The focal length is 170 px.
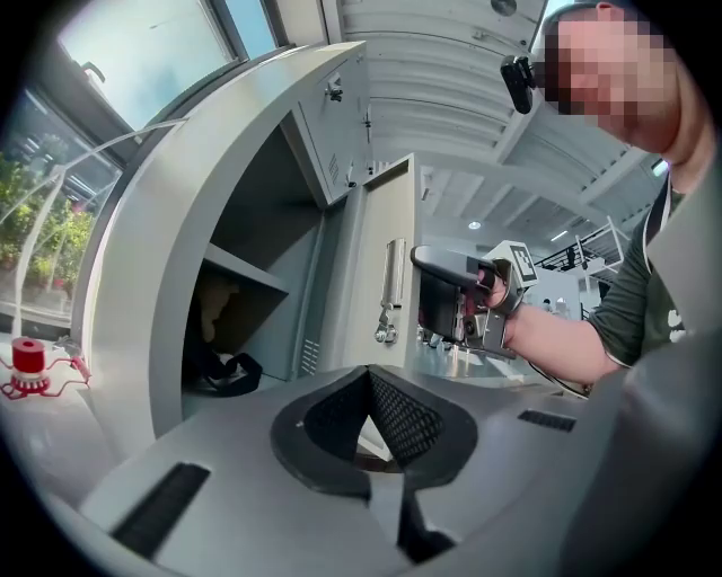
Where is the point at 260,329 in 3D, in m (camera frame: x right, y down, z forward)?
(-0.239, 0.101, 0.357)

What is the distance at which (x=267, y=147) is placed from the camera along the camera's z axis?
221mm

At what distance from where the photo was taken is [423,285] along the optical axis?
0.760 ft

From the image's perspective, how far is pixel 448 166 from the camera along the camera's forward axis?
1767 mm

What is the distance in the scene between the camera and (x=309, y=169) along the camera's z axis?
0.28 m

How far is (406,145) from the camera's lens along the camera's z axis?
1.68 meters

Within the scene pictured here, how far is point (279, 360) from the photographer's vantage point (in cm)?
33.8

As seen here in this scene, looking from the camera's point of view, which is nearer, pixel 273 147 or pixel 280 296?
pixel 273 147

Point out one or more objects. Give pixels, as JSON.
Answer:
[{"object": "door", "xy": [377, 248]}]

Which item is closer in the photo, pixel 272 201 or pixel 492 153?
pixel 272 201

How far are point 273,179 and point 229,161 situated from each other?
24.2 centimetres

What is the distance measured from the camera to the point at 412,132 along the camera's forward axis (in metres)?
1.64

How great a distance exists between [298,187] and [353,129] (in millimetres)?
396

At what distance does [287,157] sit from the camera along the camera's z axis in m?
0.25

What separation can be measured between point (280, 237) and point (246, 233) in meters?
0.12

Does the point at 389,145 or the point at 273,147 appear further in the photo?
the point at 389,145

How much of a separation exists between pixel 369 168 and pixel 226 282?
988mm

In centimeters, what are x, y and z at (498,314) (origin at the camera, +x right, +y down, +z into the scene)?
(16.2, 3.4, 17.2)
